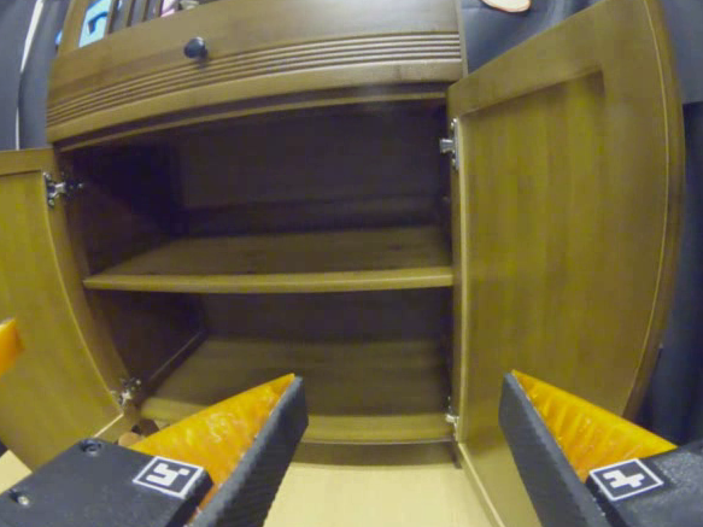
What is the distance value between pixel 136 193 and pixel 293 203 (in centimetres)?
31.1

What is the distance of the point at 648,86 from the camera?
9.1cm

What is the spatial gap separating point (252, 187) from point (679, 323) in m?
1.067

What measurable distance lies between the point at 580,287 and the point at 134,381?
69.5cm

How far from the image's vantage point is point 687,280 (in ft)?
2.147

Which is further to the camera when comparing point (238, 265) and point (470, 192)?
point (238, 265)

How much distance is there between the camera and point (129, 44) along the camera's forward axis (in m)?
0.345

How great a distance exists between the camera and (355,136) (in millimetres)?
697

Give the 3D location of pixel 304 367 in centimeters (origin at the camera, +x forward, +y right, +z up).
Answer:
(72.5, -9.5, -22.9)

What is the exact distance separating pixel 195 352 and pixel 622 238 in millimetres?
845

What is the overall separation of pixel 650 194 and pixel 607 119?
0.043 meters

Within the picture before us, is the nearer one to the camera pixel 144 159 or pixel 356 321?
pixel 144 159

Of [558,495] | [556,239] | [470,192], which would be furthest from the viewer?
[470,192]

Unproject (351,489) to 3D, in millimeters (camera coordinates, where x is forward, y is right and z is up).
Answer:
(509, -14, -402)

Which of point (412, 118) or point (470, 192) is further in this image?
point (412, 118)

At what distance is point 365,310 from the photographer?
0.818 m

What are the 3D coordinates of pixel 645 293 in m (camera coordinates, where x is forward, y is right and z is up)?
(0.114, 0.109, -0.016)

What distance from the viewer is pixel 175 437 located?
0.101m

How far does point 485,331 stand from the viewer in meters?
0.319

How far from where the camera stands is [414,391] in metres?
0.613

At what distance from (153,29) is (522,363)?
0.547 meters

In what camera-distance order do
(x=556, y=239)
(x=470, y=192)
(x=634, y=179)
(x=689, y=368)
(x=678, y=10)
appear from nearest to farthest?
(x=634, y=179)
(x=556, y=239)
(x=470, y=192)
(x=678, y=10)
(x=689, y=368)

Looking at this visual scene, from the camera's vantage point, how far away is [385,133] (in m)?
0.690
